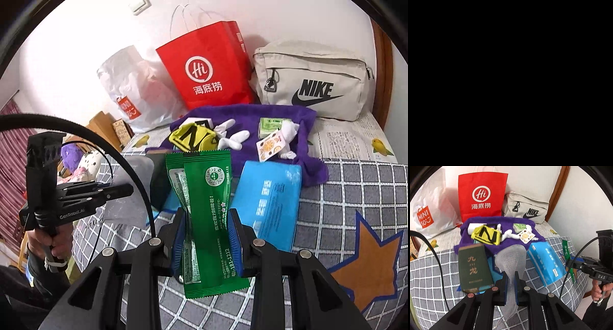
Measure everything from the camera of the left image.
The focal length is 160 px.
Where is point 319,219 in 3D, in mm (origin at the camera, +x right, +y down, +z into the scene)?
(166, 70, 182)

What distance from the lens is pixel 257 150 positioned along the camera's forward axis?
31.0 centimetres

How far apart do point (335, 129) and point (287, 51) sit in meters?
0.220

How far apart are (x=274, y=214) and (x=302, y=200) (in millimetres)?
87

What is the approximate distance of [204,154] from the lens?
0.128 meters

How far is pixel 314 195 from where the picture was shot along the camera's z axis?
0.680ft

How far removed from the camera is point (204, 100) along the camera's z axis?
1.491 feet

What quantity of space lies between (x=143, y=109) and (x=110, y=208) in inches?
14.95

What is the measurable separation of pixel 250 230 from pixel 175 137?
311mm

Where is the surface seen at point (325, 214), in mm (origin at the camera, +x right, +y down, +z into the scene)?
(178, 64, 182)

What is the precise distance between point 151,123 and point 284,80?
444mm

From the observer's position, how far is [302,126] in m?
0.267

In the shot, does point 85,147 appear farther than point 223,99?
Yes

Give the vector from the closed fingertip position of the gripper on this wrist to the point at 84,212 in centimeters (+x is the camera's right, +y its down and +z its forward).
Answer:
(-13.5, 0.7, 0.0)

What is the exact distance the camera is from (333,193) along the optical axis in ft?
0.635

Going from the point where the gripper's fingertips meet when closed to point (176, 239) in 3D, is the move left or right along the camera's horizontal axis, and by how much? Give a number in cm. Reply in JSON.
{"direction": "left", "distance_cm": 1.9}

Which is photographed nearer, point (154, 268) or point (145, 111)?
point (154, 268)

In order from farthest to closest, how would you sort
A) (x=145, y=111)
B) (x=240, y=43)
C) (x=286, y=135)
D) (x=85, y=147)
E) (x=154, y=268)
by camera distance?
(x=85, y=147) → (x=145, y=111) → (x=240, y=43) → (x=286, y=135) → (x=154, y=268)

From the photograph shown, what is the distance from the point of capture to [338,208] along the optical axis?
0.579 feet

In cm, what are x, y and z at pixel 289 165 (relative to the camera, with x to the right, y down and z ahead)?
(11.5, -1.0, 19.8)

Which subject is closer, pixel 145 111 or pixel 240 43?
pixel 240 43

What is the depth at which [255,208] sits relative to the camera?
17.8cm

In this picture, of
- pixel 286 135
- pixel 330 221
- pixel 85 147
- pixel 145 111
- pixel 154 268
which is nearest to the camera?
pixel 154 268

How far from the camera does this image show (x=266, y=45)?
11.15 inches

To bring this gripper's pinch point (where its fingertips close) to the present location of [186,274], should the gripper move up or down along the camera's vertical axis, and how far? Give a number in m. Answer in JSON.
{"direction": "down", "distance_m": 0.042}

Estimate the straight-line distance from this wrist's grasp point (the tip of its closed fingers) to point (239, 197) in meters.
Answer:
0.082

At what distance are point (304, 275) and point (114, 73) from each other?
0.583 m
